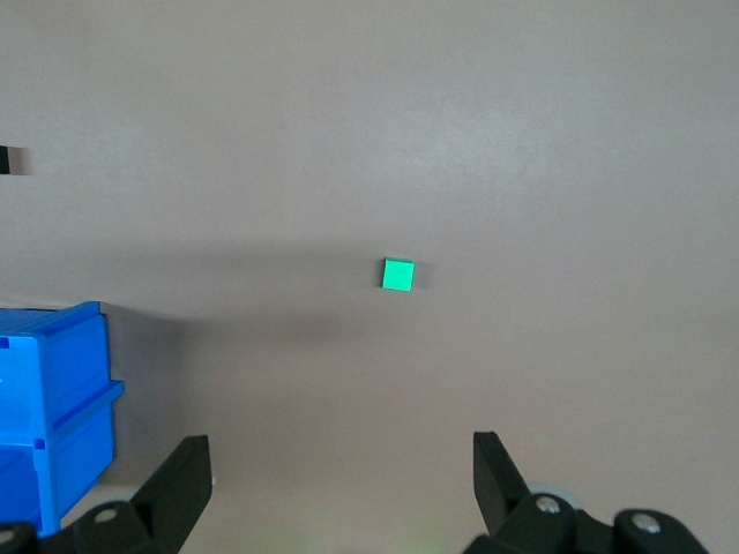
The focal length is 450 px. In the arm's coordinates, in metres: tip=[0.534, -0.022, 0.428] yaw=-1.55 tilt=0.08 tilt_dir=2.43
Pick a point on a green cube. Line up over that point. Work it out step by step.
Green cube: at (398, 270)
Spot straight below the gripper: (378, 266)
Offset right in the image: about 0.026 m
Offset up in the image: about -0.002 m
Image right, in the arm's axes = (cos(yaw), sin(yaw)) = (cos(-1.55), sin(-1.55)) = (0.021, -1.000)
Image up, in the arm's axes = (-sin(yaw), cos(yaw)) = (1.000, 0.021)
Move = offset right * image right + offset up * image up = 0.026 * (0.021, -1.000) + (-0.002) * (1.000, 0.021) = (-0.001, -0.026) m
Goal = tip + move = (0.534, -0.022) + (-0.001, -0.026) = (0.533, -0.048) m
Distance to move = sqrt((-0.001)^2 + (-0.026)^2) = 0.026 m
Lined up before moving (within 0.02 m)? 0.026 >= 0.02, so no
